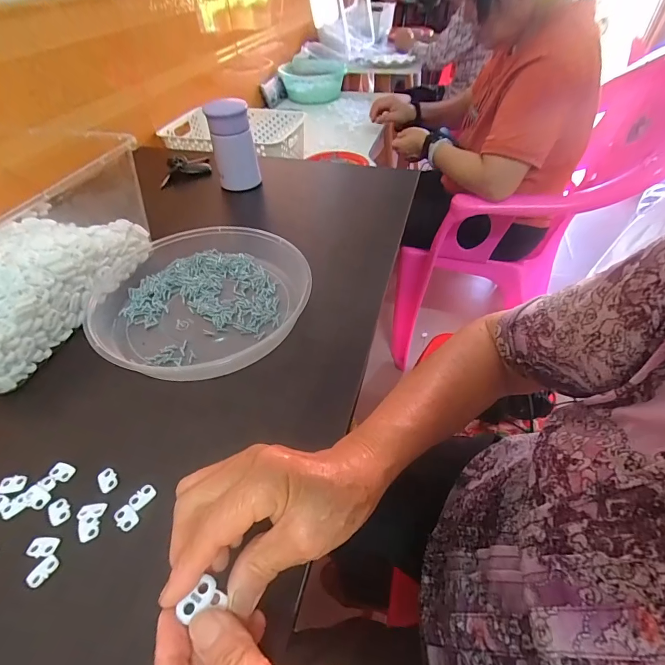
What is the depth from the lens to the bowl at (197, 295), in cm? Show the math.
Opposite edges: (89, 303), (307, 303)
Actual size across the view ≈ 24.9 cm
Size in the image = 307 - 89 = 218 px
Focal length ≈ 380 px
Distance = focal length · actual size / size in the image = 380 · 24.9 / 218 = 43.4 cm
